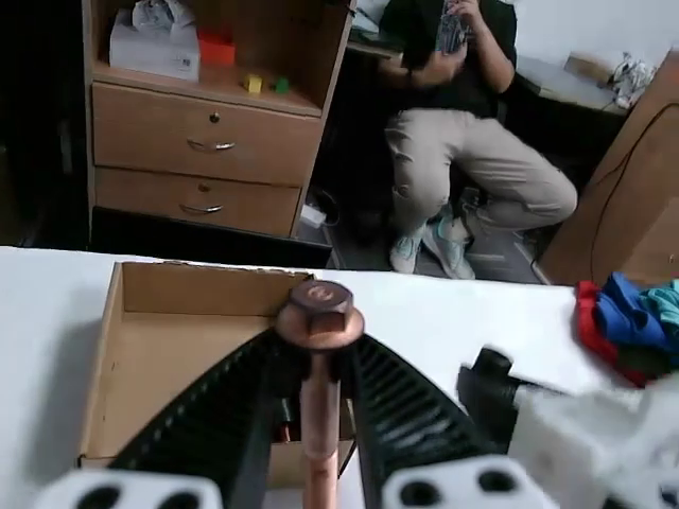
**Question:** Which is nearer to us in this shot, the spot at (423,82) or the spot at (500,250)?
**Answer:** the spot at (423,82)

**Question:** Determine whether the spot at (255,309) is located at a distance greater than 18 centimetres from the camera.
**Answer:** yes

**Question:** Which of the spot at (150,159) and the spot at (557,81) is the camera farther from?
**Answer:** the spot at (557,81)

